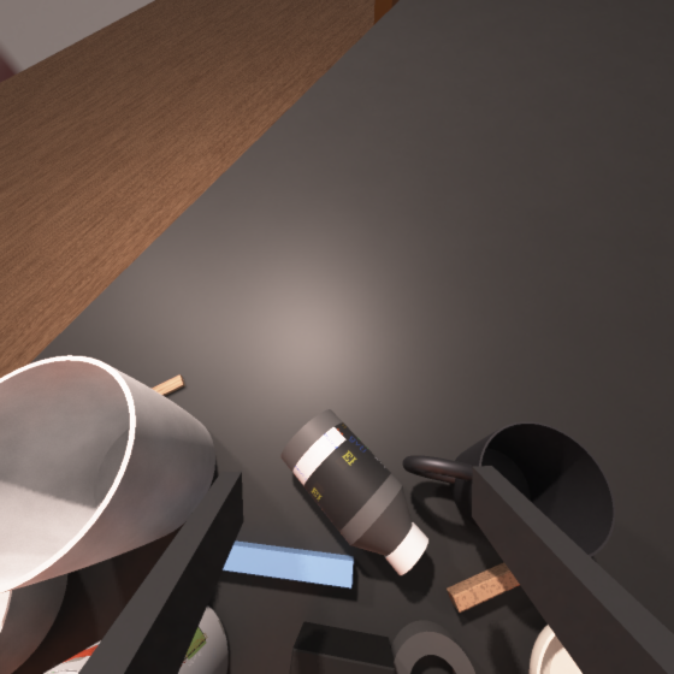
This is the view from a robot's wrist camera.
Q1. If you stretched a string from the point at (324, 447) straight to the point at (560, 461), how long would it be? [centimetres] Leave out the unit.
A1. 16.1

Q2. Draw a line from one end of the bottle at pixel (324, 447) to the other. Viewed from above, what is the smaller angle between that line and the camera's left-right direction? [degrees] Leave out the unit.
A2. 47

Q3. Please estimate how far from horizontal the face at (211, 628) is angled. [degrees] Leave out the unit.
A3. 90

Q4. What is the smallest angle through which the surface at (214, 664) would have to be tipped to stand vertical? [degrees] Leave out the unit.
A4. 0

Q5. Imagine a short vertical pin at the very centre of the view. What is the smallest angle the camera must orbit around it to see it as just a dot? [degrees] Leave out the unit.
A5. 28

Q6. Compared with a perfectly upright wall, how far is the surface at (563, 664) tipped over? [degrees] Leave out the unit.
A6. 90

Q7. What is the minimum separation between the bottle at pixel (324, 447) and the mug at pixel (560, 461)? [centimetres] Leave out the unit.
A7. 0.9

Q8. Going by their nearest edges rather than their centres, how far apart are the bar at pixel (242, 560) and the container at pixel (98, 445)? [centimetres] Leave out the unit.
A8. 2.1

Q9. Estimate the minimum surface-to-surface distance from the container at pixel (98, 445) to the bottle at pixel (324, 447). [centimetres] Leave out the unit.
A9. 6.3

